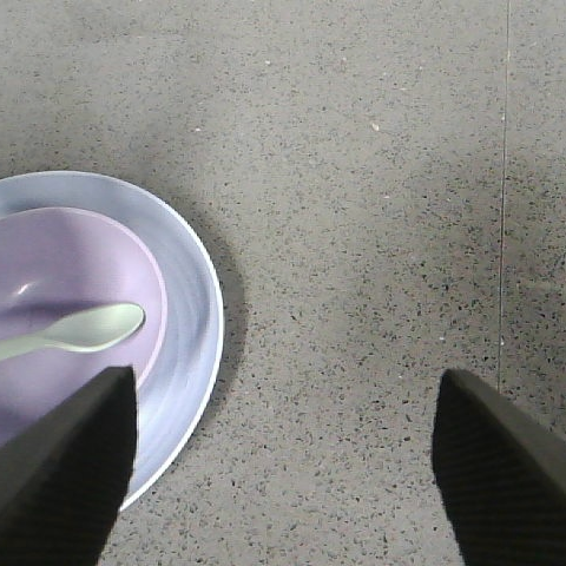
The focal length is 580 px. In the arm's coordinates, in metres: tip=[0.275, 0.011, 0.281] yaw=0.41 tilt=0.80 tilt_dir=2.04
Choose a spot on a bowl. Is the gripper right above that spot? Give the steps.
Bowl: at (37, 265)
Going straight down, the gripper lands at: (306, 483)
Error right in the image ≈ -0.159 m
Error up in the image ≈ 0.119 m
Image right, in the arm's axes = (cos(yaw), sin(yaw)) = (cos(0.41), sin(0.41)) = (0.917, 0.399)
Image up, in the arm's axes = (-sin(yaw), cos(yaw)) = (-0.399, 0.917)
Move = error right × image right + error up × image up = -0.159 × (0.917, 0.399) + 0.119 × (-0.399, 0.917) = (-0.193, 0.046) m
New position = tip + move = (0.275, 0.011) + (-0.193, 0.046) = (0.082, 0.057) m
Length of the move = √((-0.193)² + 0.046²) = 0.198 m
Lined up (within 0.02 m)? 0.198 ≥ 0.02, so no
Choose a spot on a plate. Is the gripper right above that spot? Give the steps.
Plate: at (173, 397)
Going straight down, the gripper lands at: (306, 483)
Error right in the image ≈ -0.074 m
Error up in the image ≈ 0.043 m
Image right, in the arm's axes = (cos(yaw), sin(yaw)) = (cos(0.41), sin(0.41)) = (0.917, 0.399)
Image up, in the arm's axes = (-sin(yaw), cos(yaw)) = (-0.399, 0.917)
Move = error right × image right + error up × image up = -0.074 × (0.917, 0.399) + 0.043 × (-0.399, 0.917) = (-0.085, 0.010) m
New position = tip + move = (0.275, 0.011) + (-0.085, 0.010) = (0.190, 0.021) m
Length of the move = √((-0.085)² + 0.010²) = 0.086 m
Lined up (within 0.02 m)? 0.086 ≥ 0.02, so no
